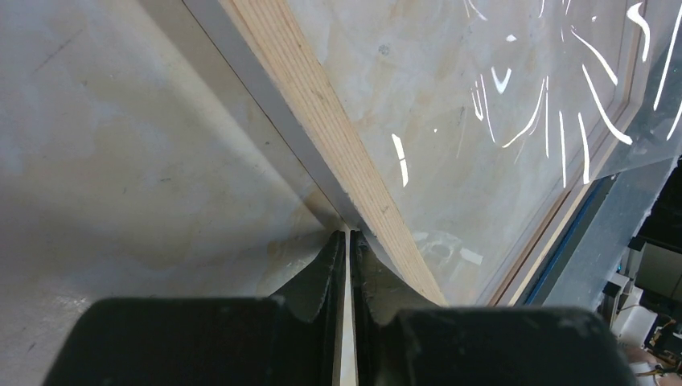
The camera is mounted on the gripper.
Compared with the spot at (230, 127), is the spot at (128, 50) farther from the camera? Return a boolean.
false

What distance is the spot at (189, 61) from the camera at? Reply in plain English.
The spot at (189, 61) lies at roughly 3.6 inches from the camera.

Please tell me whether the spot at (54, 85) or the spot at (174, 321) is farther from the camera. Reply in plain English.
Out of the spot at (54, 85) and the spot at (174, 321), the one further from the camera is the spot at (54, 85).

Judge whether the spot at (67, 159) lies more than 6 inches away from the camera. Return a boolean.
false

